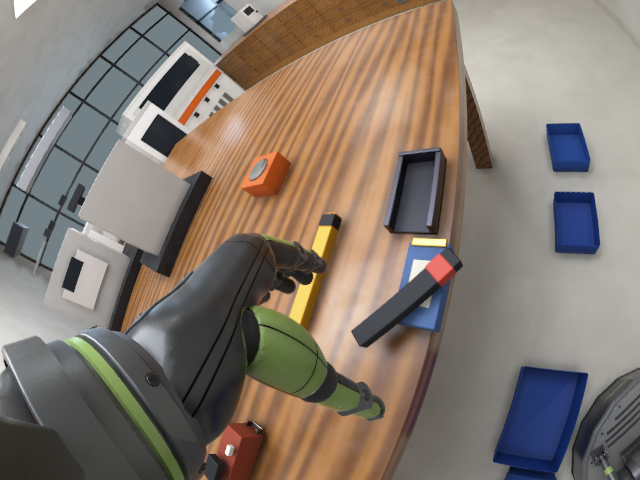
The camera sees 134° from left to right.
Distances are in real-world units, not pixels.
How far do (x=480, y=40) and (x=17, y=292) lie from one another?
18.650 feet

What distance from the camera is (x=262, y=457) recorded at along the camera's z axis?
373 mm

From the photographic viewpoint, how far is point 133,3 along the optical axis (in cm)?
295.4

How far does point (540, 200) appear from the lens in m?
0.972

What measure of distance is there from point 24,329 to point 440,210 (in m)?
3.289

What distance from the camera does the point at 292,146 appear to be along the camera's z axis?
740 mm

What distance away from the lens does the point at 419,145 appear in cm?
45.8

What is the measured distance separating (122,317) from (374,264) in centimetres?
145.8

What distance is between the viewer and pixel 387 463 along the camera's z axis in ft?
0.870

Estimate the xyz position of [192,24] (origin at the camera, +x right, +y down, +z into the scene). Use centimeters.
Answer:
(-315.8, -533.7, 480.1)

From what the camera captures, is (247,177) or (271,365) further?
(247,177)

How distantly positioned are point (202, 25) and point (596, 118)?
7.465 m

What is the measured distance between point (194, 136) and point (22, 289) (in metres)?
3.416

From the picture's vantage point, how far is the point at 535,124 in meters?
1.093

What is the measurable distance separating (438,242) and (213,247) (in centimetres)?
65.2

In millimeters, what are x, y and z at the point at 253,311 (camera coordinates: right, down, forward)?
(-25, 27, 99)

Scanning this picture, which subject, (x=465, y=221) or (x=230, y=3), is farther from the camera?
(x=230, y=3)

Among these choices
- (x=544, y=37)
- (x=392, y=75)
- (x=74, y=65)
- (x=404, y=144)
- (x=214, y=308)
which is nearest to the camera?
(x=214, y=308)

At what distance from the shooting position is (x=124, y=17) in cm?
313.7

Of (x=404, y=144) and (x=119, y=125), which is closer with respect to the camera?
(x=404, y=144)

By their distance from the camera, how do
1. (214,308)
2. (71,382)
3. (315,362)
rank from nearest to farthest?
1. (71,382)
2. (214,308)
3. (315,362)

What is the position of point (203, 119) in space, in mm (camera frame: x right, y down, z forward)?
(-1741, -1800, 3580)

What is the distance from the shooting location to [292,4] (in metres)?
2.843
